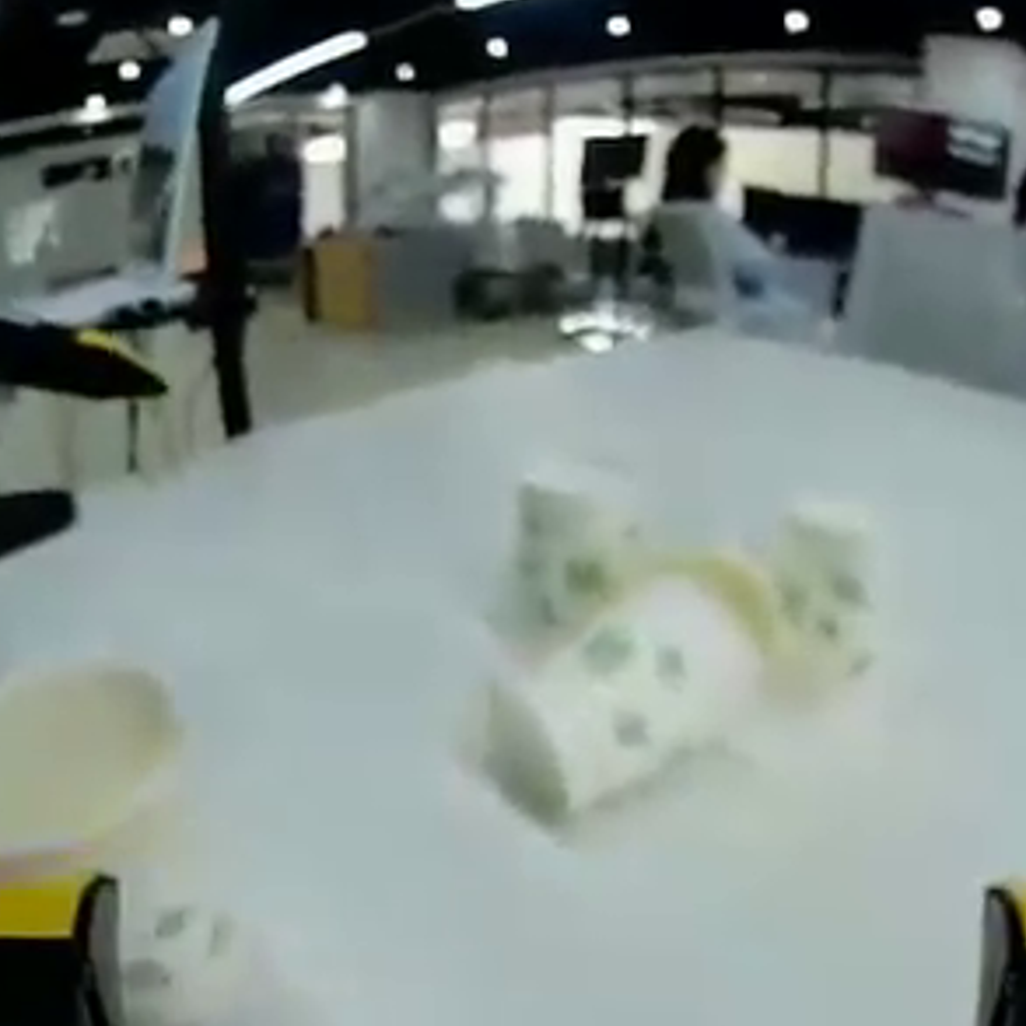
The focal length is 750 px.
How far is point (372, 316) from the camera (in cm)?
492.4
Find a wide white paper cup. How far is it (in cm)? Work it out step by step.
Location: (663, 674)
Opposite edges: (591, 625), (681, 755)
Size in the image = sqrt((681 - 591)**2 + (755 - 625)**2) = 158 px
Actual size ~ 5.5 cm
Depth = focal length * actual size / size in the image = 750 * 5.5 / 158 = 26.1 cm
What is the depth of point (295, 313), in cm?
542.4
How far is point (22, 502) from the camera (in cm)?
46.8
